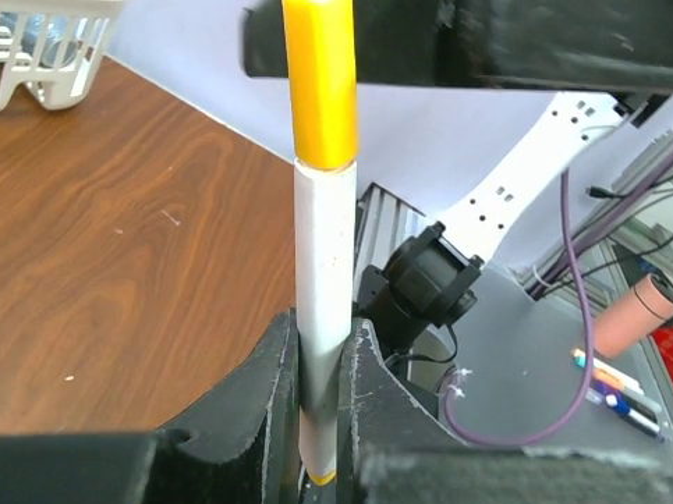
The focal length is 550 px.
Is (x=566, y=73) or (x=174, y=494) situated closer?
(x=174, y=494)

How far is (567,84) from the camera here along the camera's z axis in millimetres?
85

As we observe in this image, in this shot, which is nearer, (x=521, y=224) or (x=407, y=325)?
(x=407, y=325)

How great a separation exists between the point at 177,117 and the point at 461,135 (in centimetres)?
39.1

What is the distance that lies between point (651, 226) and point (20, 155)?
54.65 inches

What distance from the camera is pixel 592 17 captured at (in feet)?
0.283

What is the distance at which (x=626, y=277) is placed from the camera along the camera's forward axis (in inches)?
44.47

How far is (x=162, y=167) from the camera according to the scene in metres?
0.623

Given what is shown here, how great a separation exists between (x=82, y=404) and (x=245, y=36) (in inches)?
14.20

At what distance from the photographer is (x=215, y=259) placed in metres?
0.567

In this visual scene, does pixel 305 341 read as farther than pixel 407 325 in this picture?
No

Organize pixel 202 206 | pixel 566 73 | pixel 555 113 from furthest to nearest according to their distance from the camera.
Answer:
pixel 202 206 → pixel 555 113 → pixel 566 73

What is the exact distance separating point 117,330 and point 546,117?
0.418 metres

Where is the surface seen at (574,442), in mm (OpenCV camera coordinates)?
(288, 230, 648)

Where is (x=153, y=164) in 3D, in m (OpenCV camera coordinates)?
(-0.206, -0.099, 0.617)

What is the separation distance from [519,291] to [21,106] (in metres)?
0.705

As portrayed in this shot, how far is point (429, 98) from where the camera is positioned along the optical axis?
0.745 m

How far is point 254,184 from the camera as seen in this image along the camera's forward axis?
69.2 cm

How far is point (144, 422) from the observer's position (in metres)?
0.411

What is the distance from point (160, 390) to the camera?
43.5 cm

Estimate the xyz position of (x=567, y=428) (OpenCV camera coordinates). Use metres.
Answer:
(0.283, 0.216, 0.658)

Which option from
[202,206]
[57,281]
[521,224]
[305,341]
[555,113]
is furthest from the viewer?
[521,224]

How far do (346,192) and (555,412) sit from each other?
66.0 cm
